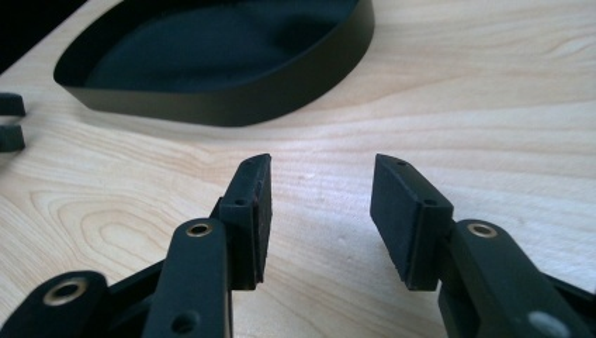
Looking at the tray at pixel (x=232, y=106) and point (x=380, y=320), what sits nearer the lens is point (x=380, y=320).
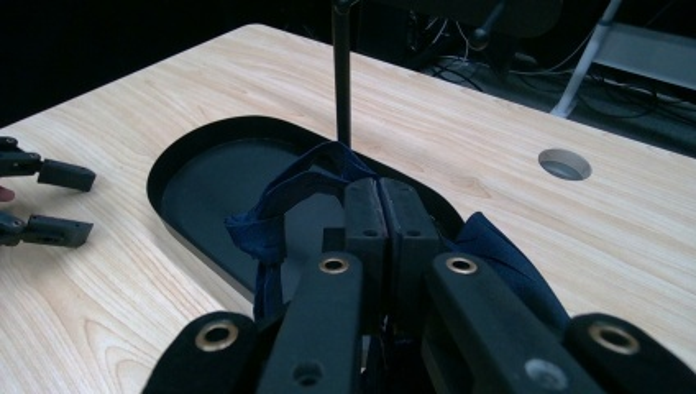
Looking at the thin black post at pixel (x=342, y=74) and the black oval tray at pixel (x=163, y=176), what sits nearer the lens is the thin black post.
